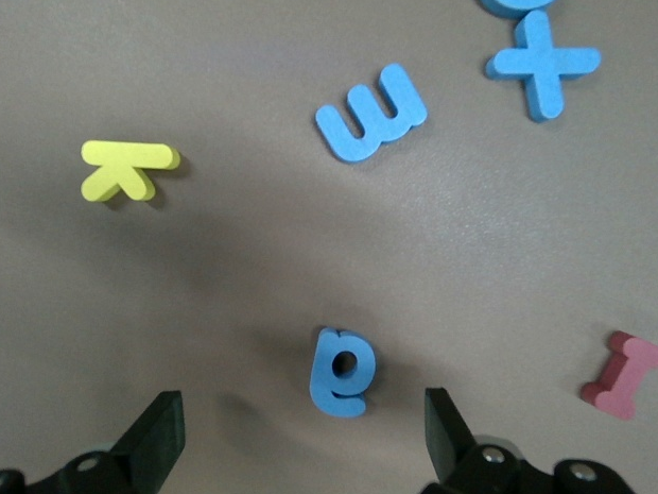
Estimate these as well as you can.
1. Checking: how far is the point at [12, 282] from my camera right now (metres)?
0.162
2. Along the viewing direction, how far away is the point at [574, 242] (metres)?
0.159
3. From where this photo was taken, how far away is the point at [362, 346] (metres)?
0.156
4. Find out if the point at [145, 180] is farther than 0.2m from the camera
no
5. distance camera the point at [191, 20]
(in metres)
0.152
